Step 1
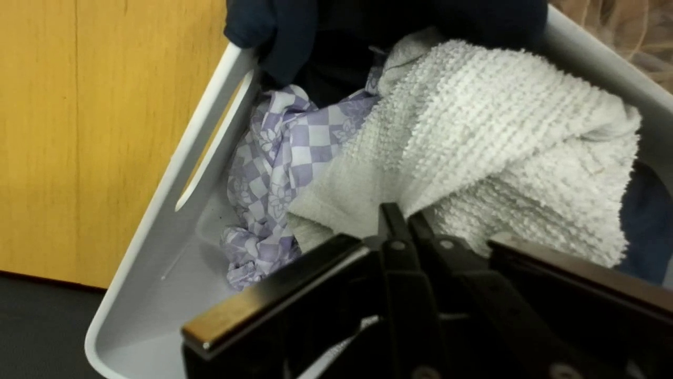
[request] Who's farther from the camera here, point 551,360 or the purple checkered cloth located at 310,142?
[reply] The purple checkered cloth located at 310,142
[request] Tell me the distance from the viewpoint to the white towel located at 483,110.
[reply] 15.2 cm
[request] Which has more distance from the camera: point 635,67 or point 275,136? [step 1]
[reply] Point 275,136
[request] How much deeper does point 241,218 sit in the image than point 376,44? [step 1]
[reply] 10.3 cm
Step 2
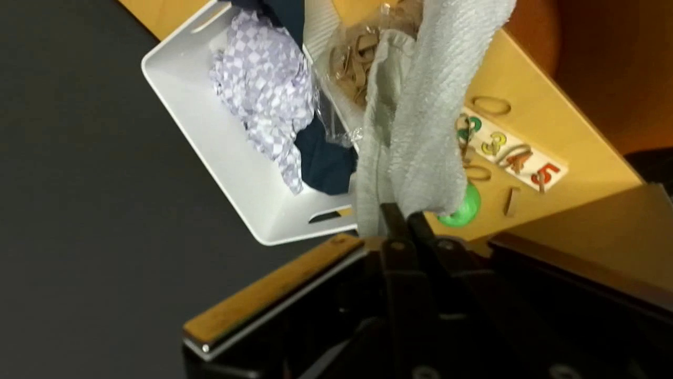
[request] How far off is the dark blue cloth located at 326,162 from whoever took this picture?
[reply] 60.3 cm
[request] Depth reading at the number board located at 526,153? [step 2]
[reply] 60.5 cm
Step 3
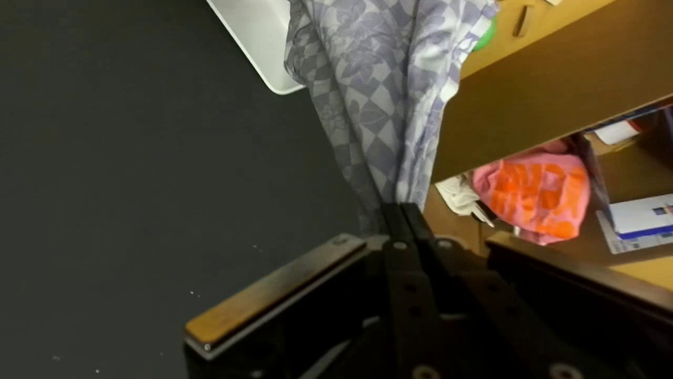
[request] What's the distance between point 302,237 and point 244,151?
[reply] 16.1 cm
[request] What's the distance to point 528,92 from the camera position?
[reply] 63.7 cm
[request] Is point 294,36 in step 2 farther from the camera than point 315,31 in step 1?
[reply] Yes
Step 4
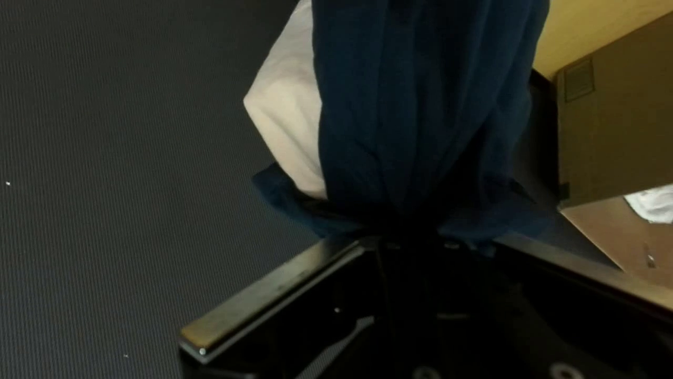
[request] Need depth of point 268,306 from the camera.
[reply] 9.5 cm
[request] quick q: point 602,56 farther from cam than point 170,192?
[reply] Yes
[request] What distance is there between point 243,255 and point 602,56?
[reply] 54.5 cm
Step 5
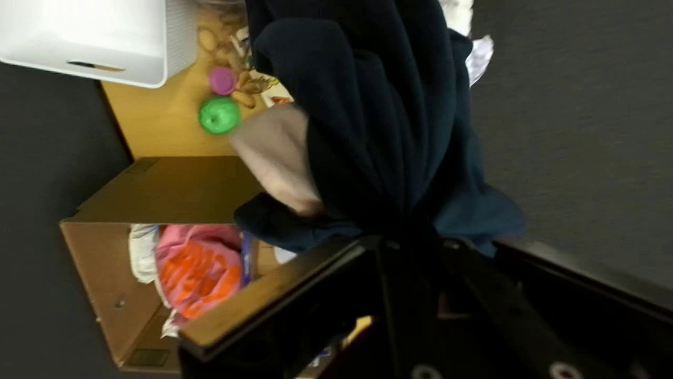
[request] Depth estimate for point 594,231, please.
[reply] 175.9 cm
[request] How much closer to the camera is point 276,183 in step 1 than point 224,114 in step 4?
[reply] 12.7 cm
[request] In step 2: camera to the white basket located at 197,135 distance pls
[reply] 66.3 cm
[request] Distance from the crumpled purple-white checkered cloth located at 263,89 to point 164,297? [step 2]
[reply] 35.3 cm
